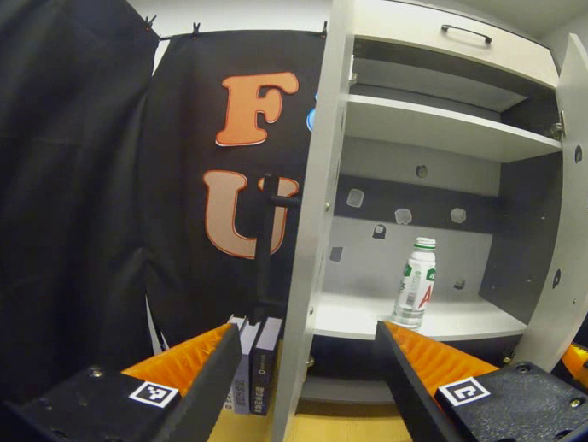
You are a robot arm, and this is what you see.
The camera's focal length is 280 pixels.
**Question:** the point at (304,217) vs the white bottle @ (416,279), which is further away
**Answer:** The white bottle @ (416,279)

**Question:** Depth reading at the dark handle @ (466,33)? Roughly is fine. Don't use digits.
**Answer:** Three hundred thirty-four millimetres

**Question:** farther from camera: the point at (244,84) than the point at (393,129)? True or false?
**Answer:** True

